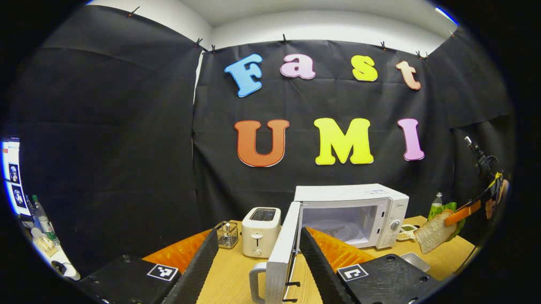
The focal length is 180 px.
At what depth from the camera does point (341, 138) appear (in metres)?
0.873

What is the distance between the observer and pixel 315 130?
0.894 m

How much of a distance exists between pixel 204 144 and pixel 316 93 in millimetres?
731

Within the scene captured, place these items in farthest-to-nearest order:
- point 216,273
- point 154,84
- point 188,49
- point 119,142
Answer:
point 188,49 → point 154,84 → point 119,142 → point 216,273

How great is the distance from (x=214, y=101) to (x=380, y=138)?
3.313ft

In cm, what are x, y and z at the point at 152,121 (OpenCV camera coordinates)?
(-57.4, -17.5, 68.1)

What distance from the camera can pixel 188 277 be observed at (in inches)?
2.37

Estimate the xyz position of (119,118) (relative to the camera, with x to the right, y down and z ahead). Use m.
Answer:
(-0.655, -0.176, 0.517)

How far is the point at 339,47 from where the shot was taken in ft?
2.929

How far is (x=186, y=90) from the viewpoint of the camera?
0.870 m

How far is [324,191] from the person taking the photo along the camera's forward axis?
59.0cm

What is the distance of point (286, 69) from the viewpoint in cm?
93.6

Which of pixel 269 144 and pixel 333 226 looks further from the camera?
pixel 269 144

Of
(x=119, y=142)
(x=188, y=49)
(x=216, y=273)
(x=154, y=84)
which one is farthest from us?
(x=188, y=49)

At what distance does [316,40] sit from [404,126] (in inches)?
33.37

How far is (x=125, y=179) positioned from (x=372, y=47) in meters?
1.726

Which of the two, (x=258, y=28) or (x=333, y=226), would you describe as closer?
(x=333, y=226)

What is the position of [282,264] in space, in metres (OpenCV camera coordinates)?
(0.017, 0.163, 0.175)

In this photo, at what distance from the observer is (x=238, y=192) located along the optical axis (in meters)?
0.904

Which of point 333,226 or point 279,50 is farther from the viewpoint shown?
point 279,50

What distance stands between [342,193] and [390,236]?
0.872ft

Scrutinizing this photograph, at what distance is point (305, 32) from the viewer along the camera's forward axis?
950 millimetres

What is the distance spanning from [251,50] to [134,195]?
46.80 inches
